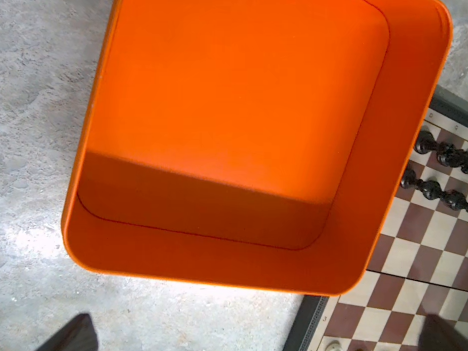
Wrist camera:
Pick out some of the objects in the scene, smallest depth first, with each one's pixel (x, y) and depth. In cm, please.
black chess piece: [425, 142]; 26.1 cm
black chess piece: [431, 189]; 27.6 cm
black chess piece: [455, 200]; 28.9 cm

